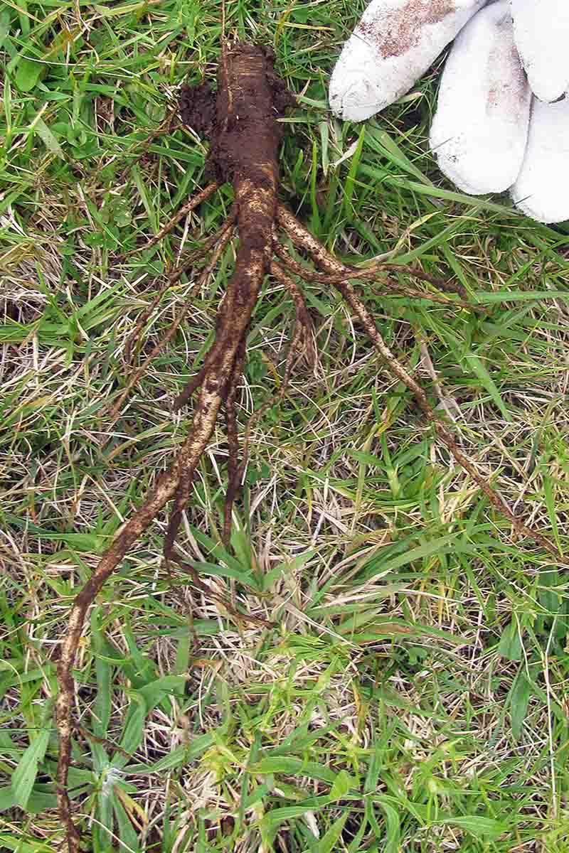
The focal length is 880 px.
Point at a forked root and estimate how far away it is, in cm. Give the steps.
Location: (399, 370)
Edge pixels: (279, 204), (555, 557)
Size in the image = √((555 - 279)² + (557 - 204)²) = 448 px
True size ≈ 14.0 cm
Distance = focal length × true size / size in the image = 880 × 14.0 / 448 = 27.5 cm
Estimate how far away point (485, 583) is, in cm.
29.7
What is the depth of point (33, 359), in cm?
29.1
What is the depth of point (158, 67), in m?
0.288
